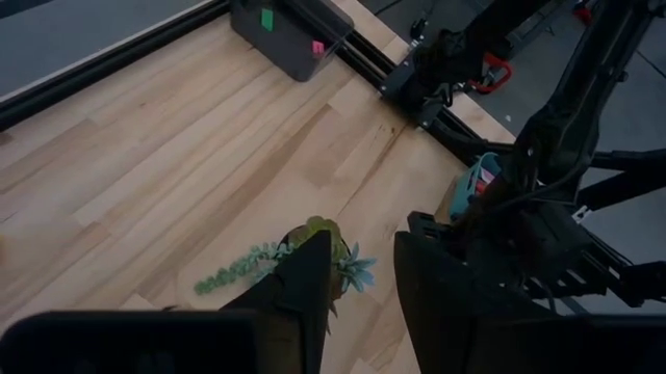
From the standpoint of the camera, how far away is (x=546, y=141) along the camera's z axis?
0.361 metres

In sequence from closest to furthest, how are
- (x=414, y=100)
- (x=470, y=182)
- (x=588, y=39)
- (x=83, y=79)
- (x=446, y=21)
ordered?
(x=588, y=39) → (x=83, y=79) → (x=470, y=182) → (x=414, y=100) → (x=446, y=21)

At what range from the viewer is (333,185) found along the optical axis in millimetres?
554

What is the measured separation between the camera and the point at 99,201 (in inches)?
16.34

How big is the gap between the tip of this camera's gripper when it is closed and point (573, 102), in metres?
0.356

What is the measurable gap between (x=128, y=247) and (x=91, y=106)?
20.8cm

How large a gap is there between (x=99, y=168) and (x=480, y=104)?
230.0 centimetres

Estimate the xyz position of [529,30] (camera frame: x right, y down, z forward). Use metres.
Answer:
(1.223, -1.007, 2.104)

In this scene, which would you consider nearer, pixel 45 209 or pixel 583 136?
pixel 583 136

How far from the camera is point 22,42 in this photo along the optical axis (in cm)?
125.7

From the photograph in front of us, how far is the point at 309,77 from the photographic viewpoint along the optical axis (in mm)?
612

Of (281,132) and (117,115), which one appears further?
(281,132)

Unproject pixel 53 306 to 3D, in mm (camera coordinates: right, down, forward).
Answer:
(-303, 126, 358)

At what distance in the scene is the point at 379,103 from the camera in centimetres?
67.2

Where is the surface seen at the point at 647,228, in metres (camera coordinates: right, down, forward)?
(2.279, 0.277, 2.432)

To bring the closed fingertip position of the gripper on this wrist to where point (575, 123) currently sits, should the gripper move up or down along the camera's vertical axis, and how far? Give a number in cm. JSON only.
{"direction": "up", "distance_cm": 8.8}

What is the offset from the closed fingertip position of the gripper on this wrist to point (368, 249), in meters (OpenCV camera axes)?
(0.043, 0.075, 0.421)

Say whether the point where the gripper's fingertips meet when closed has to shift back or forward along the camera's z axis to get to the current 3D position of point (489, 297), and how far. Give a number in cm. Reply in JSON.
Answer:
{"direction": "back", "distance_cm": 4.6}

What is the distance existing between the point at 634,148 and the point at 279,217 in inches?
133.02

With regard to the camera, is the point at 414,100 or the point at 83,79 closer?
the point at 83,79

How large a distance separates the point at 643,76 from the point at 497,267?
4333mm

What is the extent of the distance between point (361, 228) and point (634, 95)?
3878 mm

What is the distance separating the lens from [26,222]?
379 millimetres

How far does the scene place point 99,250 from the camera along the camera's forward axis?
15.54 inches

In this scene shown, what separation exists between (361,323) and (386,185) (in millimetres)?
236

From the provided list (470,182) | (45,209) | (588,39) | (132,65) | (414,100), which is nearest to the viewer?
(588,39)

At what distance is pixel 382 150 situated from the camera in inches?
24.65
